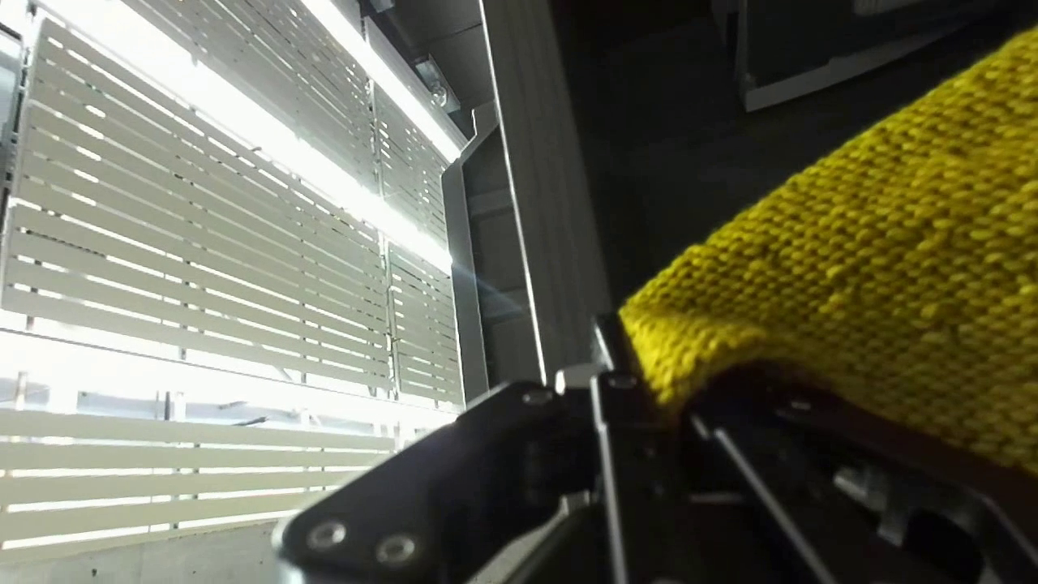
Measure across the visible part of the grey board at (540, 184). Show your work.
Physical size: about 2.5 cm
Edges: (511, 190), (586, 177)
Apparent size = sqrt((586 - 511)^2 + (190 - 177)^2) = 76 px
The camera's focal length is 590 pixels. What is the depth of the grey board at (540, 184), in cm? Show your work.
Depth = focal length * physical size / apparent size = 590 * 2.5 / 76 = 19.4 cm
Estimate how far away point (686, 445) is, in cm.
11.8
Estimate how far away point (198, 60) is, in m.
3.795
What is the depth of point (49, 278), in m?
2.850
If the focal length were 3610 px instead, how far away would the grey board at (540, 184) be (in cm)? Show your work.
Depth = focal length * physical size / apparent size = 3610 * 2.5 / 76 = 118.8 cm
